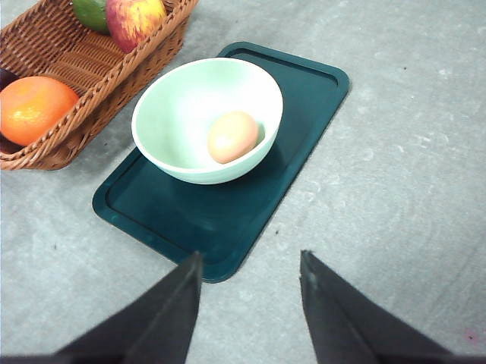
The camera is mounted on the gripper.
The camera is 283 mm above the table.
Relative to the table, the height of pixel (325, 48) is 0 mm.
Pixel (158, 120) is 46 mm above the table.
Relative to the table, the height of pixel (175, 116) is 35 mm.
